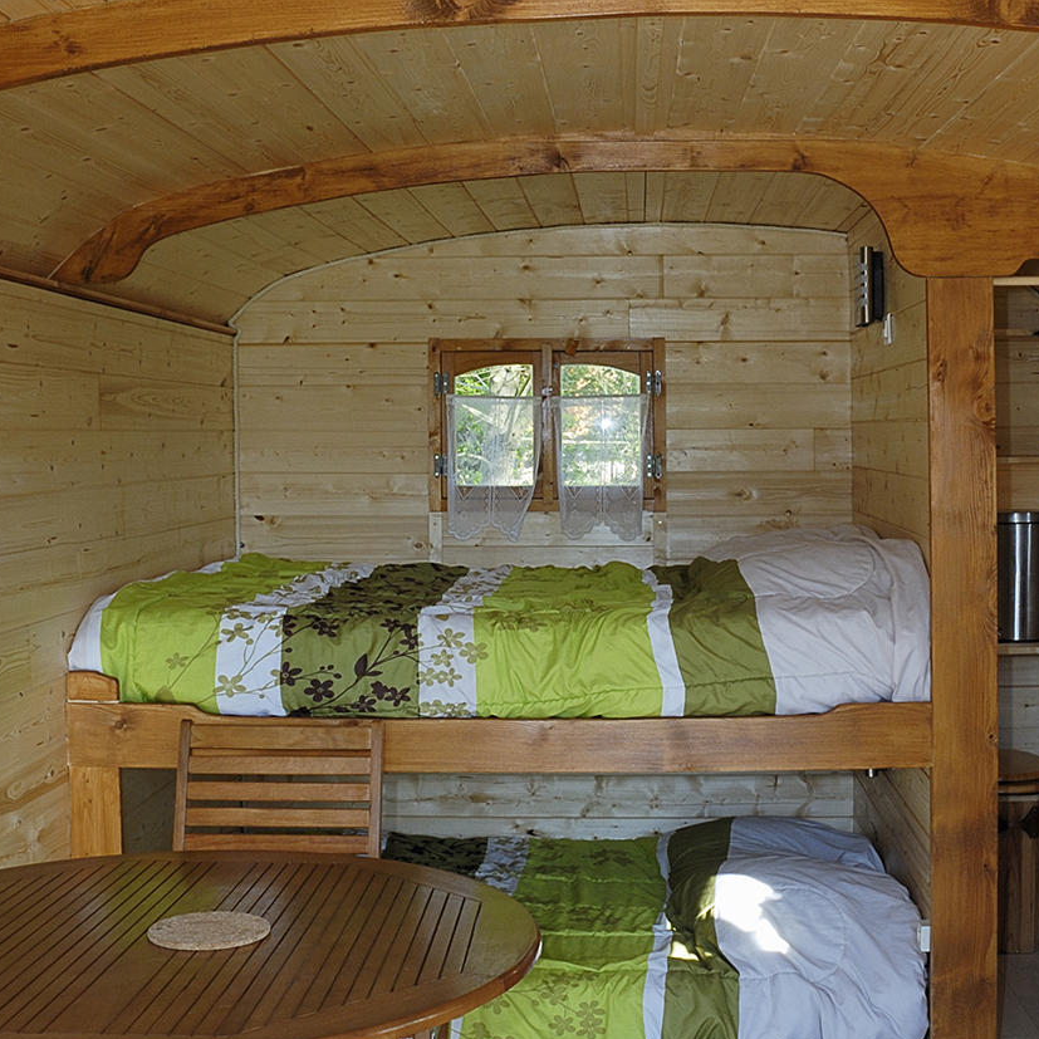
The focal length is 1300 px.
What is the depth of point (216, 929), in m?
2.291
